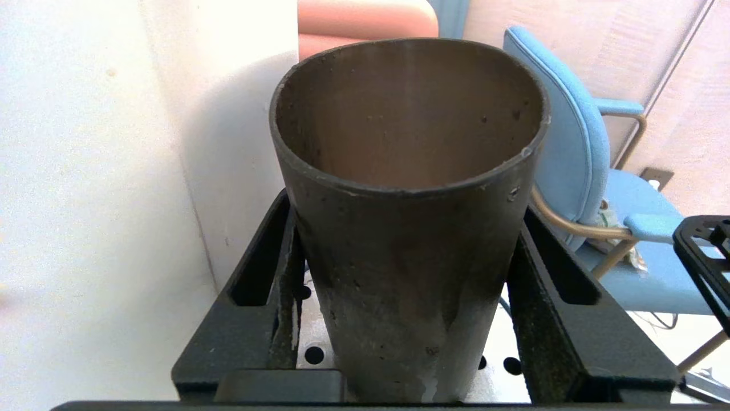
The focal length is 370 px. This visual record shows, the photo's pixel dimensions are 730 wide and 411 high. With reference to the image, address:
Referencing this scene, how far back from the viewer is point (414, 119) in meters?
0.137

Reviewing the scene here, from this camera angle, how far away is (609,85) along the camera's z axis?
1115 millimetres

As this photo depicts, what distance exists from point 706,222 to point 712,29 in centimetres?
91.8

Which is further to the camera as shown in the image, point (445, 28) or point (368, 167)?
point (445, 28)

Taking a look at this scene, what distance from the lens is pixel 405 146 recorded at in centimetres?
14.7

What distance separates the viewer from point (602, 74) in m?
1.097

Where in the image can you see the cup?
(408, 239)

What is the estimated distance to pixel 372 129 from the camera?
0.463 ft

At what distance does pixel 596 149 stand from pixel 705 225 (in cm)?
20.1

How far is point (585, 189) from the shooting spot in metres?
0.613

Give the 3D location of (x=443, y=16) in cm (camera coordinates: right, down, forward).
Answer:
(20.6, -51.7, 98.1)

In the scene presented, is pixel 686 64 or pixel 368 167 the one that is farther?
pixel 686 64

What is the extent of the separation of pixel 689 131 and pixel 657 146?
9.0 cm

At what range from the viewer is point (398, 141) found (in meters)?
0.146

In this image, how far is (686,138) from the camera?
1180 mm

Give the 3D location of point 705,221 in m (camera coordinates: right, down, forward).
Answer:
(0.400, 0.013, 0.433)

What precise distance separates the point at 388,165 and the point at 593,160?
57.1 centimetres
